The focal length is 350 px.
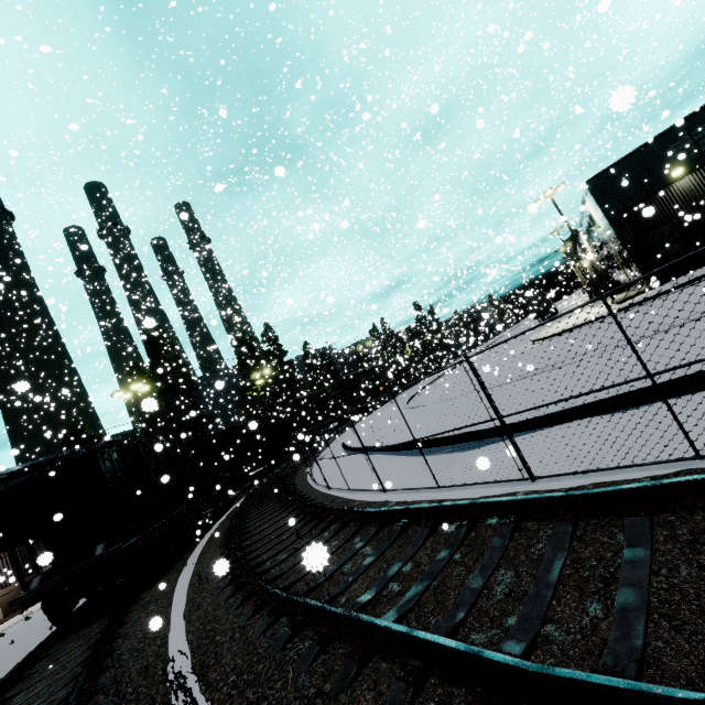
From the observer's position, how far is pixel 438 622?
3.19 meters

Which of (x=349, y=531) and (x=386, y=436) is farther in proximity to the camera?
(x=386, y=436)

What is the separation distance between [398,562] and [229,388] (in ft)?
145

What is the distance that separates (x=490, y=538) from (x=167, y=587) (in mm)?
9439

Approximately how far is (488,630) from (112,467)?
11934 millimetres

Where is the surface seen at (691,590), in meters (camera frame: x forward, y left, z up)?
(2.42, -2.33, -1.64)

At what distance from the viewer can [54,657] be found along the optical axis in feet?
26.6

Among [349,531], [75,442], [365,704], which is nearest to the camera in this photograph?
[365,704]

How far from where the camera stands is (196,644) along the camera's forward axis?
5453 mm

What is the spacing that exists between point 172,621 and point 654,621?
8.09 metres

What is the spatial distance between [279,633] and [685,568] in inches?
169

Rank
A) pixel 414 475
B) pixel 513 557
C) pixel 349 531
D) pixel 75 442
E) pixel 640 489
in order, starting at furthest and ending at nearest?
1. pixel 75 442
2. pixel 414 475
3. pixel 349 531
4. pixel 513 557
5. pixel 640 489

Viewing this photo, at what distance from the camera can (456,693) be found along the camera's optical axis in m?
2.52

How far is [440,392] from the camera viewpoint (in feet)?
87.2

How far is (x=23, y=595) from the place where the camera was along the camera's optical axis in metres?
9.27

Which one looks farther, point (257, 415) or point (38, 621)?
point (257, 415)

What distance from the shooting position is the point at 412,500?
7031 millimetres

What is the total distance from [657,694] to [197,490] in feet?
59.3

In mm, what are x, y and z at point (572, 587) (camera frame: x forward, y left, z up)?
(2939, -1833, -1961)

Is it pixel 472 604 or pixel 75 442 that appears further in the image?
pixel 75 442

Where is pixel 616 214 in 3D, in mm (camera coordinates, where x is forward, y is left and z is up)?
(21828, -16337, 8561)

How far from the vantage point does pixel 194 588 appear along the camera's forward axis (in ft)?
27.2

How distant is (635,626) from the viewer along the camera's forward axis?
235 cm
